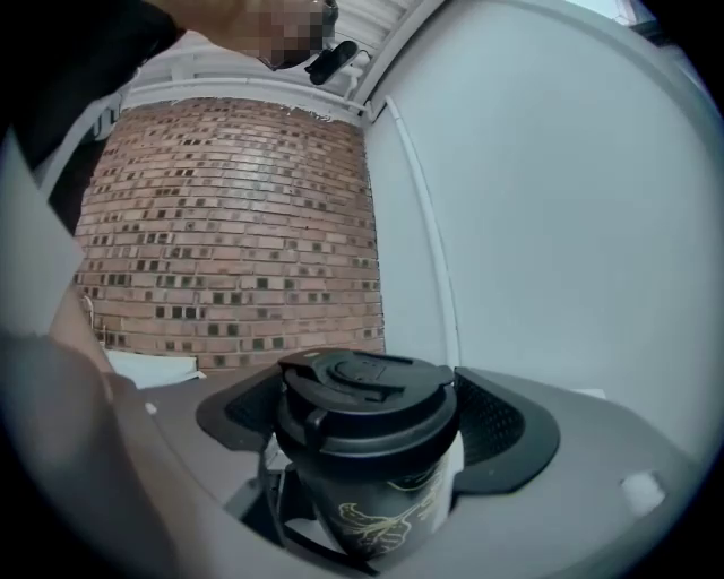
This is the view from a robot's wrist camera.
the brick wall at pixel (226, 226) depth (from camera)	59.0 centimeters
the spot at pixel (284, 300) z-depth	66.6 centimeters
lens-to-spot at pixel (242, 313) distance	57.7 centimeters
